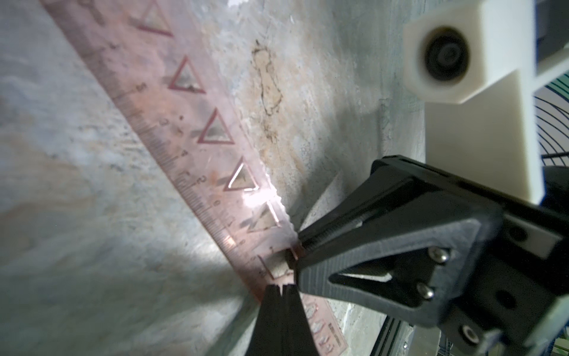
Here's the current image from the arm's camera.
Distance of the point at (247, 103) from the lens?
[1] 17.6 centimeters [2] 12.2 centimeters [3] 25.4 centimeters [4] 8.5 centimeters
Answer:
4
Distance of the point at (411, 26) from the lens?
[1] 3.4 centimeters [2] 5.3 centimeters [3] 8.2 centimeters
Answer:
3
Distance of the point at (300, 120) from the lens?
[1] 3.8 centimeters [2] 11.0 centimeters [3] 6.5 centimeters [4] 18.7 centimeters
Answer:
2
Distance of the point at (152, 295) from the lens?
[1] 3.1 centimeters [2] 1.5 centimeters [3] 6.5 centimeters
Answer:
3
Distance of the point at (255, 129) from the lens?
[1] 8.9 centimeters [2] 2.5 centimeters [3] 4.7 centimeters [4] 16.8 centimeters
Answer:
1
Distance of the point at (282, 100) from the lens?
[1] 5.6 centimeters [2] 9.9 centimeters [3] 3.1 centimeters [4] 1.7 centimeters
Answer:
2
